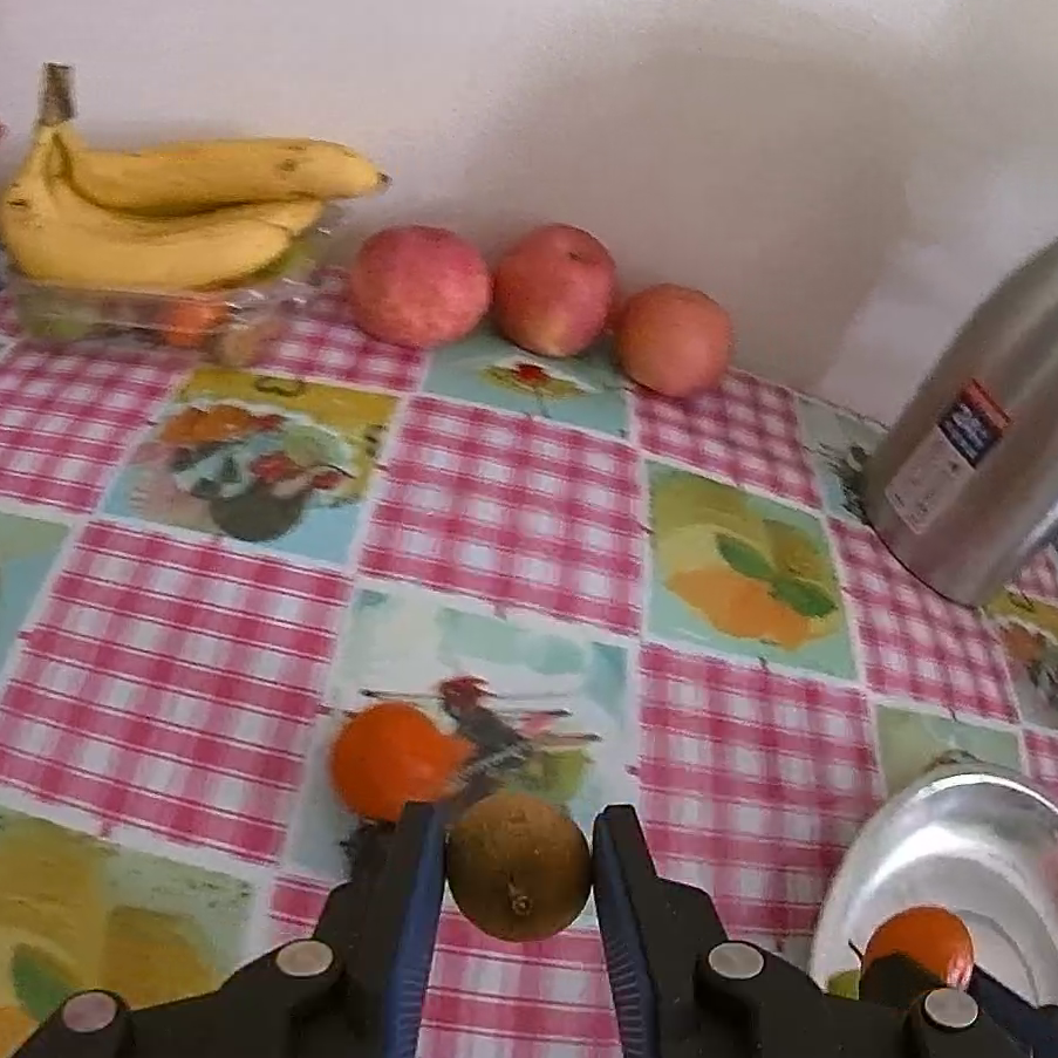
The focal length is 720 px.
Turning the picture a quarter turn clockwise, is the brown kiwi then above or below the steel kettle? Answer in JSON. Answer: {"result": "above"}
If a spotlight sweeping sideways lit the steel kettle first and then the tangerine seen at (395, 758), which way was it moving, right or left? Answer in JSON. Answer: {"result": "left"}
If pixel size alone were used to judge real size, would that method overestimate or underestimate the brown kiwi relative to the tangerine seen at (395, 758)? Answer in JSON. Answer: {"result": "overestimate"}
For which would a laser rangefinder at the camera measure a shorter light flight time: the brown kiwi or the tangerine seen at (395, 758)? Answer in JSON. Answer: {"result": "the brown kiwi"}
